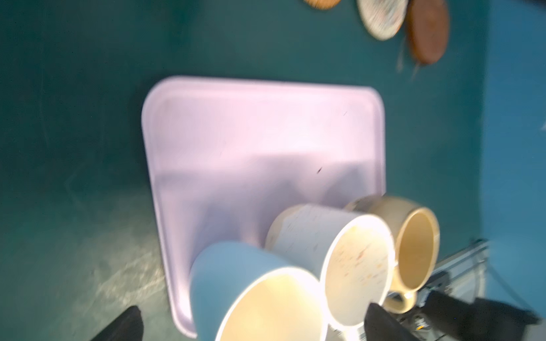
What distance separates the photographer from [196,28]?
20.0cm

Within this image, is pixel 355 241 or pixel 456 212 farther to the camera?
pixel 456 212

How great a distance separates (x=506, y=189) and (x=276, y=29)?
62.9 centimetres

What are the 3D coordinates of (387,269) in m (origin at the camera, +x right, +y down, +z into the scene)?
(0.103, 0.085, 0.208)

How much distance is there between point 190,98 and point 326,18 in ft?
0.646

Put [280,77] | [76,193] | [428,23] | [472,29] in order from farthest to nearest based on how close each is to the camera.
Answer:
[472,29] > [428,23] > [280,77] > [76,193]

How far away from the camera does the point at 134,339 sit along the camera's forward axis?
76mm

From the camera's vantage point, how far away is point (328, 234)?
0.592 ft

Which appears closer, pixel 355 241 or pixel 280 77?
pixel 355 241

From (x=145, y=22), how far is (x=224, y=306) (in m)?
0.206

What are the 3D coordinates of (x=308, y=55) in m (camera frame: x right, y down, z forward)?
(0.039, -0.123, 0.272)

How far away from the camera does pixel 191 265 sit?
19.6 cm

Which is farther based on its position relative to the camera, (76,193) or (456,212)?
(456,212)

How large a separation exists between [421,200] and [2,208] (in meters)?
0.532

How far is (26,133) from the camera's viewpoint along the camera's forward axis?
138 mm

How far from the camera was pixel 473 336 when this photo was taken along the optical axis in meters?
0.331

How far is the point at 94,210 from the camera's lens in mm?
157

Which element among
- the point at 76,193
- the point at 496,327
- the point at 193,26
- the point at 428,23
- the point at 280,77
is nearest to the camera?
the point at 76,193

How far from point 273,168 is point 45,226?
0.197 meters

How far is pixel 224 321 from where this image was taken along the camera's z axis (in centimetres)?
11.2

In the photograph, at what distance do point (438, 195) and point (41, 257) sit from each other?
0.573 meters

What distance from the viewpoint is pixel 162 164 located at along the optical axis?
0.183m

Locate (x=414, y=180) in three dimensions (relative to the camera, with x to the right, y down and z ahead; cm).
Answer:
(24.1, 1.8, 40.7)
